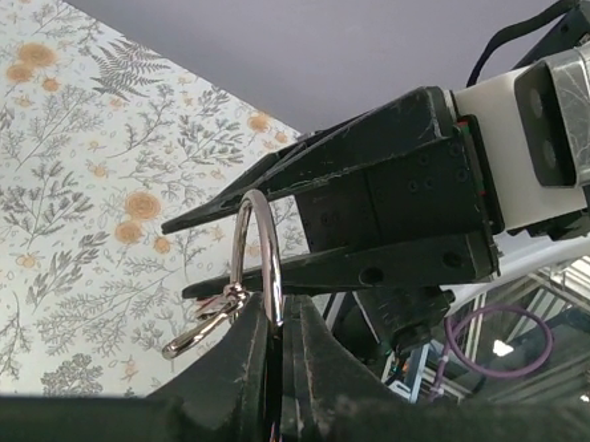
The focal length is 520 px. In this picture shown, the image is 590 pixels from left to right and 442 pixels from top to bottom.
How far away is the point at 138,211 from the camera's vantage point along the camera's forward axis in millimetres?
586

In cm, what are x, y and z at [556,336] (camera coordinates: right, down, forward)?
(36.0, 16.0, 70.8)

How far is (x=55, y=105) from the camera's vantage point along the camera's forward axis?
0.633 metres

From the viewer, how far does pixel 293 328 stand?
0.110 m

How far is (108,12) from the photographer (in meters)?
0.791

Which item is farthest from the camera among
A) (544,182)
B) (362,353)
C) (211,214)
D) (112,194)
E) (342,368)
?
(112,194)

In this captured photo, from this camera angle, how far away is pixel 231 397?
0.241ft

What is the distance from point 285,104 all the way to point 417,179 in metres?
0.610

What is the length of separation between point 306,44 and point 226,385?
69.6 centimetres

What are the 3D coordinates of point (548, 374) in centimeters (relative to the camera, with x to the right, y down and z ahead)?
(32.8, 20.0, 66.3)

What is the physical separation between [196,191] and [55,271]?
7.48 inches

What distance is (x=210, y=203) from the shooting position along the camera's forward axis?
21.4cm

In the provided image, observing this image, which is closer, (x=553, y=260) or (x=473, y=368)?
(x=553, y=260)

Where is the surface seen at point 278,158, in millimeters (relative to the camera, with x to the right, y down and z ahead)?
(-8, -31, 260)

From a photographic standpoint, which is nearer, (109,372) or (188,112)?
(109,372)

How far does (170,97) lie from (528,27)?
527mm

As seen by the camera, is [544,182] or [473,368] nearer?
[544,182]

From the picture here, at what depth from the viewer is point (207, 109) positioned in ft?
2.362

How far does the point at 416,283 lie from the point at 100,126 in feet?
1.770

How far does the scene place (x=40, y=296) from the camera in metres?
0.494

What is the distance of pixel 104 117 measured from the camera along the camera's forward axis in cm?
64.9

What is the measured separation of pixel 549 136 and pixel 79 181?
52.5cm

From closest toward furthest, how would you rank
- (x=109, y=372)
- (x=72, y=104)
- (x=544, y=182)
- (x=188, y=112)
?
(x=544, y=182)
(x=109, y=372)
(x=72, y=104)
(x=188, y=112)
